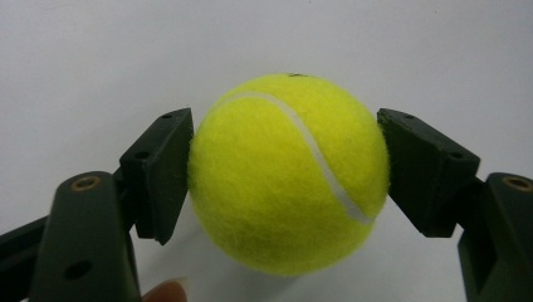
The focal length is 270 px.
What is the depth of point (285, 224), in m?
0.079
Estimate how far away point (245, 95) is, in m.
0.090
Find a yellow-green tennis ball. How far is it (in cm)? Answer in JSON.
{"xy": [289, 159], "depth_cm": 7.7}
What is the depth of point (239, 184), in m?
0.081
